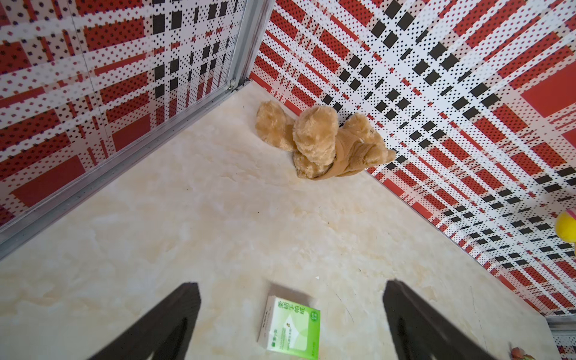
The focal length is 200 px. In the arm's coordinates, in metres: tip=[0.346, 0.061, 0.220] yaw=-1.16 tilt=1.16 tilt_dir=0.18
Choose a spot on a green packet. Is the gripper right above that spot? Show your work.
Green packet: pixel (291, 321)
Where the gripper would land: (209, 319)
Gap right in the picture ≈ 0.097 m
Gap up in the picture ≈ -0.002 m
Picture right, in the arm's axes = (cos(yaw), sin(yaw)) = (cos(-1.16), sin(-1.16)) = (0.399, -0.917)
Picture up, in the arm's axes = (-sin(yaw), cos(yaw)) = (0.917, 0.399)
Move = gap right × picture right + gap up × picture up = 0.097 × (0.399, -0.917) + (-0.002) × (0.917, 0.399) = (0.037, -0.090) m
New position = tip + move = (0.346, 0.061) + (0.037, -0.090) = (0.383, -0.029) m
Distance to move = √(0.037² + (-0.090)²) = 0.097 m
Lined up (within 0.02 m)? 0.097 ≥ 0.02, so no
